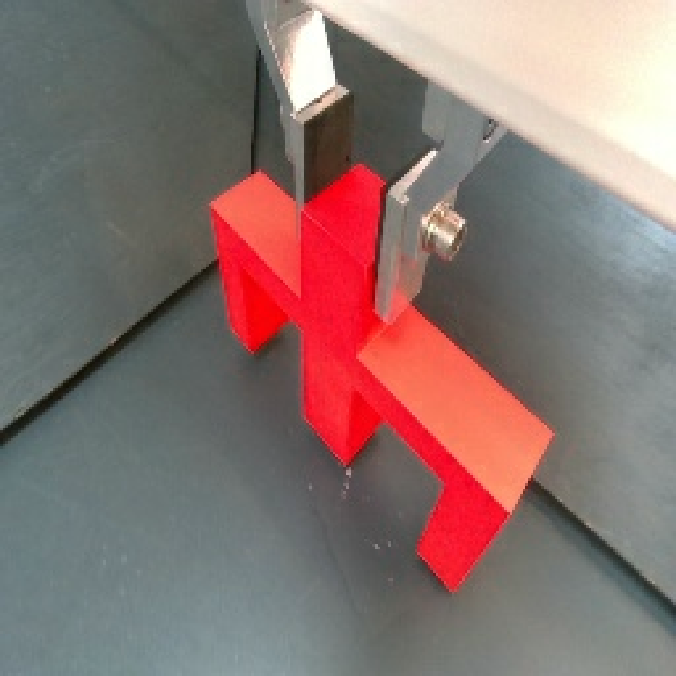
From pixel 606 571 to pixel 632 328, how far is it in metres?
0.084

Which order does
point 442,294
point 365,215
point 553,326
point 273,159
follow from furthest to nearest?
point 273,159 > point 442,294 > point 553,326 > point 365,215

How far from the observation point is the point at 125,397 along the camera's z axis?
233 mm

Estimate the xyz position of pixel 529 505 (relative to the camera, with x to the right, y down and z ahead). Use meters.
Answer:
(0.099, 0.061, 0.204)

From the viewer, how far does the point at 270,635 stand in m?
0.174

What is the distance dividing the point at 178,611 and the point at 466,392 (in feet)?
0.459

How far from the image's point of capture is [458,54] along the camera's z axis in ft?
0.223

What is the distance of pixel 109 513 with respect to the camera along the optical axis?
0.199m

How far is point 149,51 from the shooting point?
0.256m

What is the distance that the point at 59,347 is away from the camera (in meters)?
0.226

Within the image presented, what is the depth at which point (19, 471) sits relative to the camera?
21.0cm

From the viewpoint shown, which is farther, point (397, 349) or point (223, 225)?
point (223, 225)

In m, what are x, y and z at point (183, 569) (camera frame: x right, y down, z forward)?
(-0.067, 0.078, 0.187)

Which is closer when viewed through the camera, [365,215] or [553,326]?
[365,215]

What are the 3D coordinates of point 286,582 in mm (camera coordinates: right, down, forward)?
(-20, 81, 185)

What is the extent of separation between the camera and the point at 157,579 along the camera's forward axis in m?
0.184

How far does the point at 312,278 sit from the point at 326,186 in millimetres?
25

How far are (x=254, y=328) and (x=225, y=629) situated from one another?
0.110 metres

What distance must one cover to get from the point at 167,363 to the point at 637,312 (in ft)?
0.795

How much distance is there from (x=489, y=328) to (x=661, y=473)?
0.279 ft

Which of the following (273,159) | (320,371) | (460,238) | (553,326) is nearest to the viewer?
(460,238)

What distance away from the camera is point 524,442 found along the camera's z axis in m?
0.137

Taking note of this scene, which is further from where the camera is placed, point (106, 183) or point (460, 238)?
point (106, 183)
